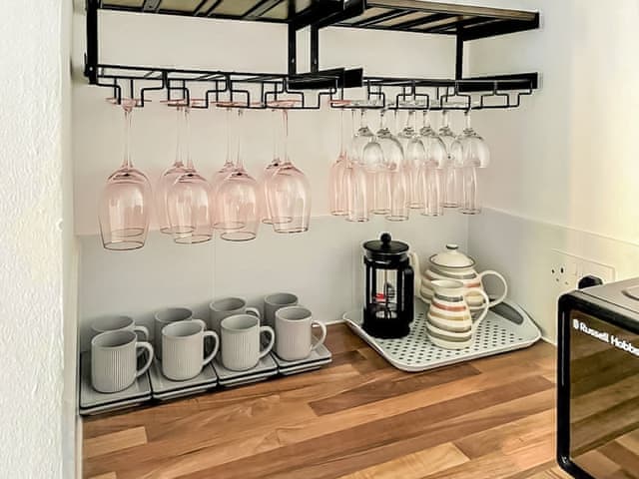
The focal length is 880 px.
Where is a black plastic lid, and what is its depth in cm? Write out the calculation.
Pixel: (385, 246)
Opposite edges: (363, 246), (408, 246)
Size in the image = 408 - 363 = 45 px
Physical size ≈ 8.9 cm
Depth = focal length × physical size / size in the image = 880 × 8.9 / 45 = 174.0 cm
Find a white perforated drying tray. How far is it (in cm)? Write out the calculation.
Pixel: (431, 356)
Opposite edges: (359, 336), (539, 332)
Size in the image = √((539 - 359)² + (336 - 332)²) = 180 px
Physical size ≈ 35.3 cm
Depth = focal length × physical size / size in the image = 880 × 35.3 / 180 = 172.6 cm
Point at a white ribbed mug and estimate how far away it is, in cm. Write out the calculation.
Pixel: (116, 360)
Opposite edges: (98, 390), (134, 332)
Size in the image = √((134 - 98)² + (390 - 332)²) = 68 px
Physical size ≈ 11.8 cm
Depth = focal length × physical size / size in the image = 880 × 11.8 / 68 = 152.7 cm
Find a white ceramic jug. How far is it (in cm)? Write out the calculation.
Pixel: (453, 271)
Opposite edges: (410, 262), (507, 287)
Size in the image = √((507 - 410)² + (287 - 262)²) = 100 px
Physical size ≈ 20.3 cm
Depth = focal length × physical size / size in the image = 880 × 20.3 / 100 = 178.6 cm
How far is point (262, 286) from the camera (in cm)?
177.9
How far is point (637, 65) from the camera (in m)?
1.547
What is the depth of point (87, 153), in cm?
161.4
